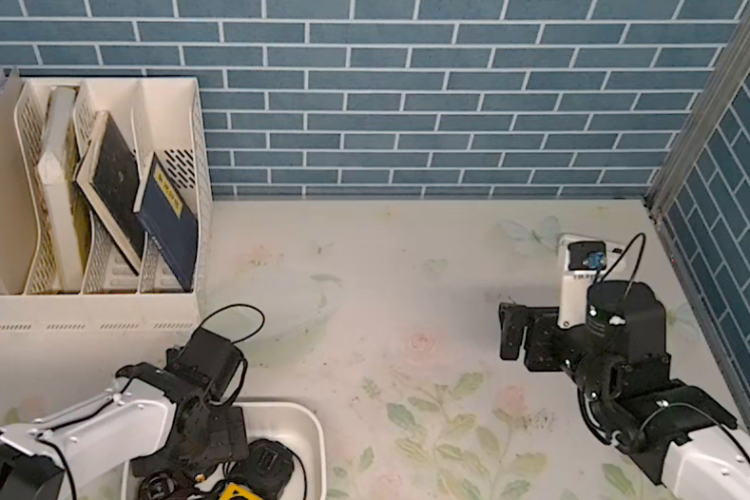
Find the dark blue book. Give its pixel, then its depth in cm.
(168, 218), 108.1 cm
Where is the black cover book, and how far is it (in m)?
(108, 180), 1.009 m
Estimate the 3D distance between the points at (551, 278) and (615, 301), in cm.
51.1
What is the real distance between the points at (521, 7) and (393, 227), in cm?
40.3
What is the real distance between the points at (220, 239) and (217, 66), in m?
0.285
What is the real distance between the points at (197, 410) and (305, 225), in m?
0.563
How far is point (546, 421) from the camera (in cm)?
97.3
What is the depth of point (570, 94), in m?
1.109
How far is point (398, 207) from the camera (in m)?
1.249
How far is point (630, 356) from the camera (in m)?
0.620
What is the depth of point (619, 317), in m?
0.621
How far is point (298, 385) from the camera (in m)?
1.002
